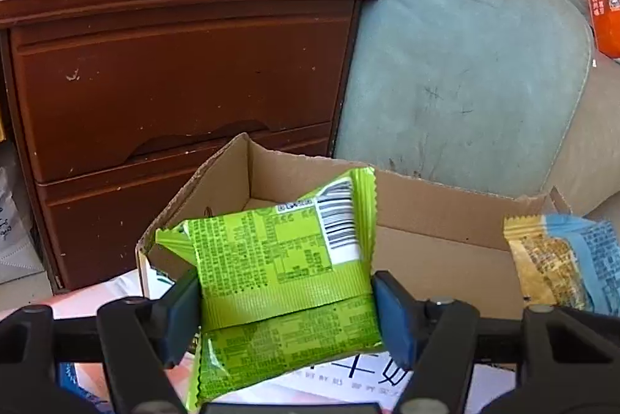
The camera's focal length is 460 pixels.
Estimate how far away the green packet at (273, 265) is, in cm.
14.3
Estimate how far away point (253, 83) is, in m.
0.566
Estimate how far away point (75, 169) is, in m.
0.490
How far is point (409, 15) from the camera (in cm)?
53.9
